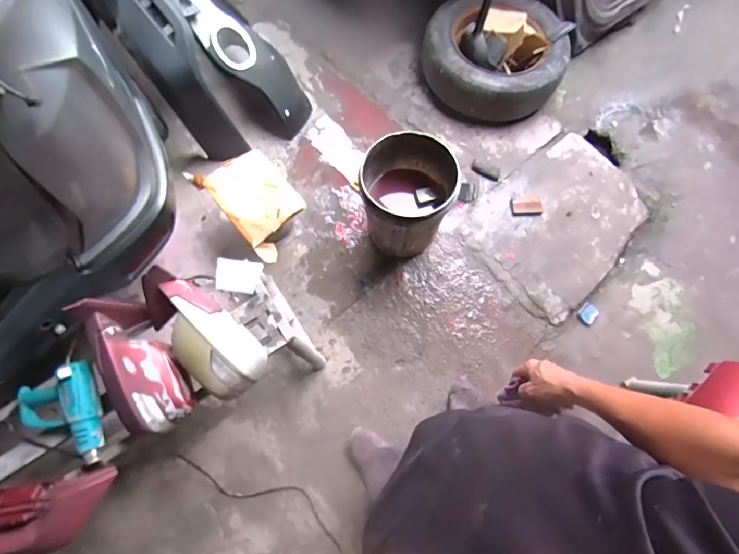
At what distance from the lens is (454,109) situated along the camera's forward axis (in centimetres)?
163.5

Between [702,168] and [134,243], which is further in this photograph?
[702,168]

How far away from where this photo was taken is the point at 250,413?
1.324 meters

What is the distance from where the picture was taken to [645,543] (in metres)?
0.214

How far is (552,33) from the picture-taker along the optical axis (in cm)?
158.6

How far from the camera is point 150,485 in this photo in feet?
4.059

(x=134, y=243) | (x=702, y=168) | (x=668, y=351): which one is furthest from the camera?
(x=702, y=168)

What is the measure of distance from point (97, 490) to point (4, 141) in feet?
2.578

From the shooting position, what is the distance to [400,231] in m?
1.236

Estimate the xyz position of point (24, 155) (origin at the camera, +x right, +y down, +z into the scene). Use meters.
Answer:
(-0.627, -0.221, 0.722)

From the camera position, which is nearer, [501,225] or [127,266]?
[127,266]

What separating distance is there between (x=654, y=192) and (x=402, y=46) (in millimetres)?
1170

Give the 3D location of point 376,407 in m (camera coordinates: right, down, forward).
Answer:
(0.021, 0.432, 1.310)

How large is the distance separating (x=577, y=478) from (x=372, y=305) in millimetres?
1126

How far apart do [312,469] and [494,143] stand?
141.5 centimetres

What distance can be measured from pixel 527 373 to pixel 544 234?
953 mm

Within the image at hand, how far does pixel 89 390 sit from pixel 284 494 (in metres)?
0.662

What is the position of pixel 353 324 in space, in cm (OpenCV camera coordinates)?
(-5.8, 16.6, 140.0)

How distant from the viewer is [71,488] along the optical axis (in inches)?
36.04

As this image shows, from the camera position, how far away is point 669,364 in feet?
4.310

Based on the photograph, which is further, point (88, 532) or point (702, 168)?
point (702, 168)

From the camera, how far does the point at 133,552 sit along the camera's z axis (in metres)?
1.200

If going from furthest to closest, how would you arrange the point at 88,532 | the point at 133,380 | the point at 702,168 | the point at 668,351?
the point at 702,168 > the point at 668,351 > the point at 88,532 > the point at 133,380
